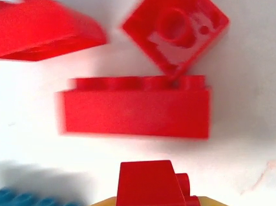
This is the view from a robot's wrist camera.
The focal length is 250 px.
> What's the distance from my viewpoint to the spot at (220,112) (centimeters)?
12.0 cm.
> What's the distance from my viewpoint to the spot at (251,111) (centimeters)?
11.5 cm.
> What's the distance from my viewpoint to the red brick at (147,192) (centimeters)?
7.2 cm.
